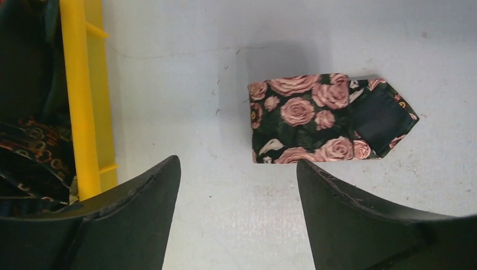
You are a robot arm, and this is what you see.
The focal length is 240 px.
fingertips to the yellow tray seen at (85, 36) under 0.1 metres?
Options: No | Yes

No

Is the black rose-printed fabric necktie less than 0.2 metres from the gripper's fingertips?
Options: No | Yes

Yes

